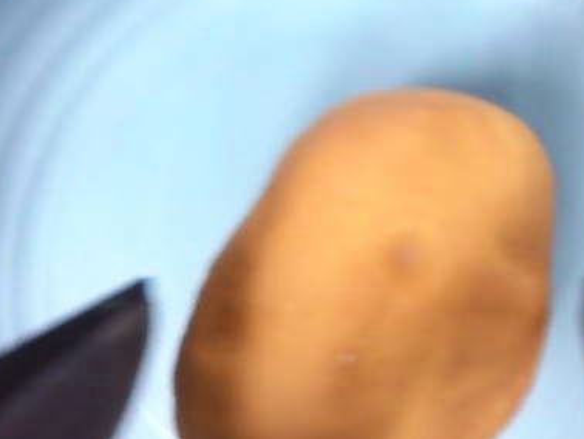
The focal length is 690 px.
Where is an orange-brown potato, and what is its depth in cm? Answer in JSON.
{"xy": [363, 337], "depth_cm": 10.5}
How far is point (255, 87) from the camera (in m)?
0.165
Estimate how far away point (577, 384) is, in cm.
15.6
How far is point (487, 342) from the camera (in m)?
0.107
